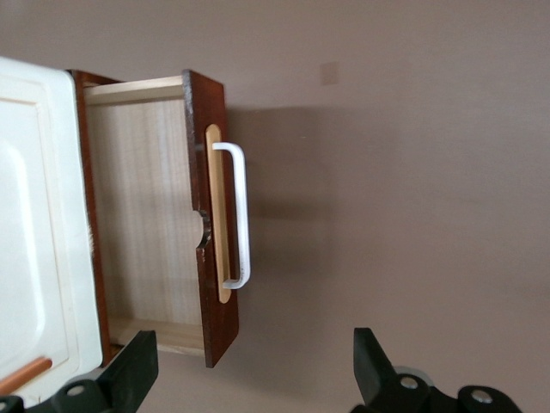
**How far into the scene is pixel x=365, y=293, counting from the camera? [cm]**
Pixel x=365, y=293 sits 48.7 centimetres from the camera.

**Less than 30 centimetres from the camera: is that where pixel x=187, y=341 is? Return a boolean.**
False

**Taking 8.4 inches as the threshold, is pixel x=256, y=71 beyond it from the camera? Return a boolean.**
True

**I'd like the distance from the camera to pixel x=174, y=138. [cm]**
The depth of pixel x=174, y=138 is 40.0 centimetres.

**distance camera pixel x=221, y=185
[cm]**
The camera is separated from pixel x=221, y=185 by 37.3 centimetres.

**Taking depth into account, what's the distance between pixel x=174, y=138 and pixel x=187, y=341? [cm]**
Pixel x=187, y=341 lies at a distance from pixel x=174, y=138 of about 25.6 centimetres.

